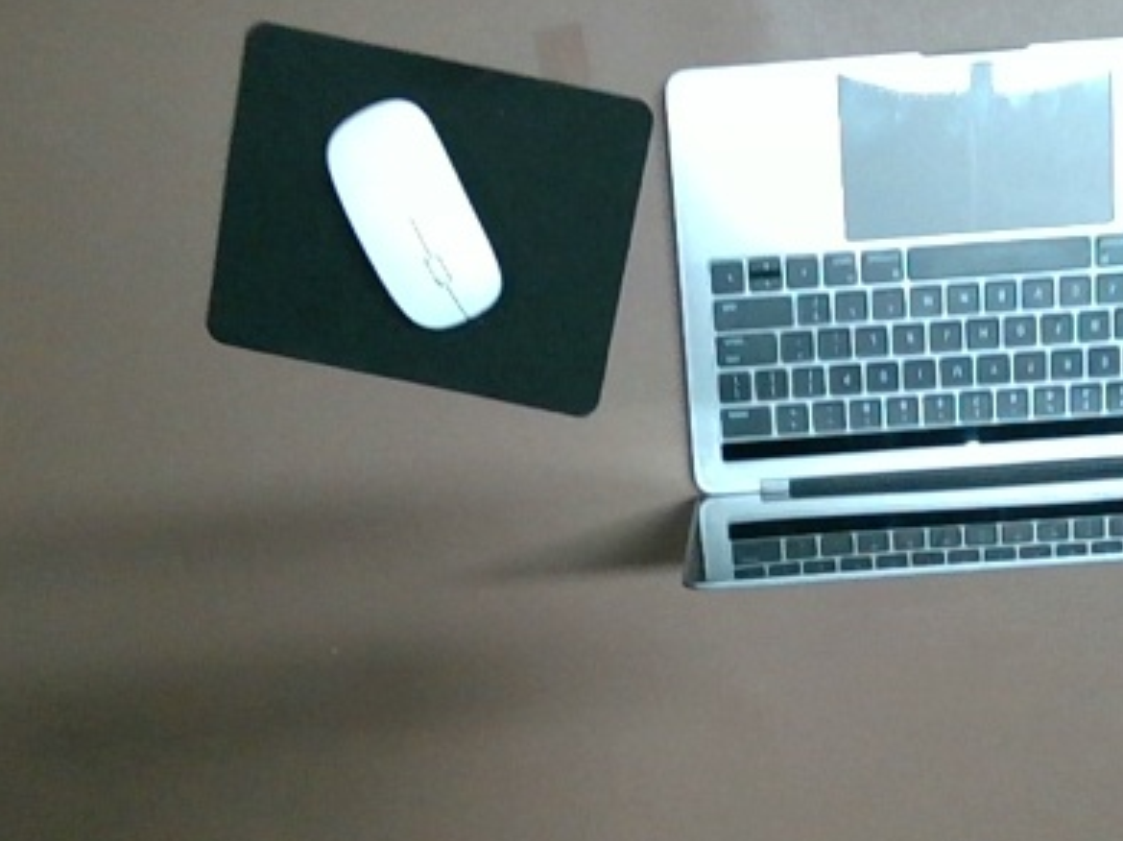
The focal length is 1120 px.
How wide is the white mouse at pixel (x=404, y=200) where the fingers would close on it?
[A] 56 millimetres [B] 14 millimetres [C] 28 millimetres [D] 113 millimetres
[A] 56 millimetres
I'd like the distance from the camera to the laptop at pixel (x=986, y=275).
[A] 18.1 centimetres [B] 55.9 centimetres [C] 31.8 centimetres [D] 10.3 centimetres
[B] 55.9 centimetres
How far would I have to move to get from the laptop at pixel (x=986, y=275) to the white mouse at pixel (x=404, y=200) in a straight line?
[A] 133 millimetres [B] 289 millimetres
[B] 289 millimetres
